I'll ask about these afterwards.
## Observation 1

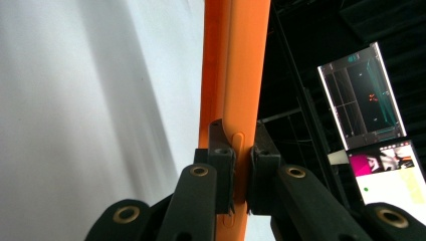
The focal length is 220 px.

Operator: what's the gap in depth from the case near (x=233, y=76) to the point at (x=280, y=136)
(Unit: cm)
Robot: ~152.5 cm.
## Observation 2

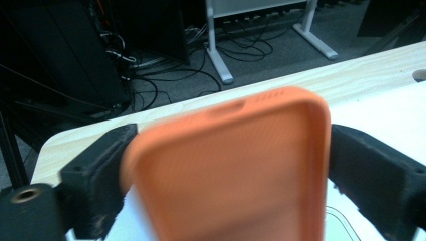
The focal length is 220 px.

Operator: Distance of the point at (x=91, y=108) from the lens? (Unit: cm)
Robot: ~114.2 cm.
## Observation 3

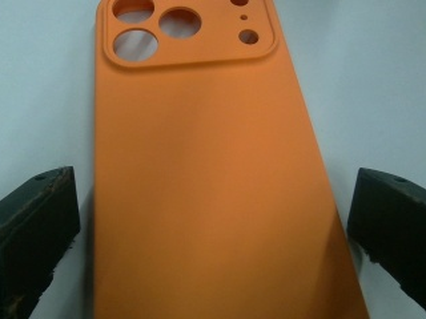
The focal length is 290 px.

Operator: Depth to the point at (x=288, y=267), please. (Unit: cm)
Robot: ~8.4 cm.
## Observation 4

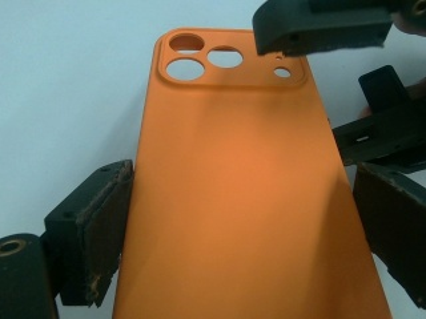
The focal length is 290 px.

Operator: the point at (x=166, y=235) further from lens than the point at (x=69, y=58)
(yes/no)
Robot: No.
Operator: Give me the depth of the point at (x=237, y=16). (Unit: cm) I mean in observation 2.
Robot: ~179.4 cm.
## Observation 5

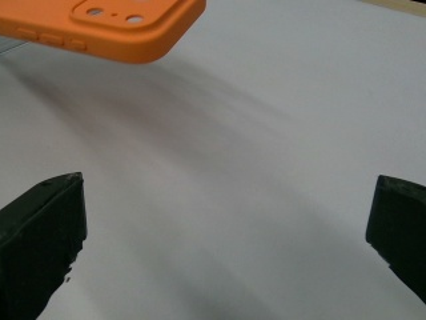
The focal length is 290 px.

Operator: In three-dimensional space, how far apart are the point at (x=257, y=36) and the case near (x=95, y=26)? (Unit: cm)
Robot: ~21.0 cm.
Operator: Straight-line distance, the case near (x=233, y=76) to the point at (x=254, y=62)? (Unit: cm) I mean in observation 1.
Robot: ~0.8 cm.
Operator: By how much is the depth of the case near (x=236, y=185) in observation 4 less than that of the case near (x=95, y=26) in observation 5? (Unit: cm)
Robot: 3.7 cm.
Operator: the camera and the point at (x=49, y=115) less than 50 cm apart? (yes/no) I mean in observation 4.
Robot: Yes.
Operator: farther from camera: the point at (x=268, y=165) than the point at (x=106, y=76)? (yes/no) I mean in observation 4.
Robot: No.
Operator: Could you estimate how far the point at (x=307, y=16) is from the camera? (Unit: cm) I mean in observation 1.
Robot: ~135.4 cm.
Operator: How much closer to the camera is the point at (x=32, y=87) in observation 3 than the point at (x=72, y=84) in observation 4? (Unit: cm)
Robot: 11.2 cm.
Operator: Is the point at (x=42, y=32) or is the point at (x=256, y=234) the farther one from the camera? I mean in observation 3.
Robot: The point at (x=42, y=32).
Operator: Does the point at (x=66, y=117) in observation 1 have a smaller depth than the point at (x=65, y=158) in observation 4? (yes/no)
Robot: Yes.
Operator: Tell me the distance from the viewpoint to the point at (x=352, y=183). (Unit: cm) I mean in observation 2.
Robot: ~7.9 cm.
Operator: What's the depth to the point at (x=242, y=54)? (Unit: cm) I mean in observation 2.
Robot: ~151.2 cm.
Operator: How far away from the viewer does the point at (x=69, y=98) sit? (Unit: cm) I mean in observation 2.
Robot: ~105.4 cm.
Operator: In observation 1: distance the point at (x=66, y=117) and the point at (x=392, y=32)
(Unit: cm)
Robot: ~166.1 cm.
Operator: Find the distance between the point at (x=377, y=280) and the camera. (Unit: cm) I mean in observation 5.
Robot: ~14.7 cm.
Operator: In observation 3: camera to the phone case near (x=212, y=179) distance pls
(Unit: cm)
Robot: ~9.1 cm.
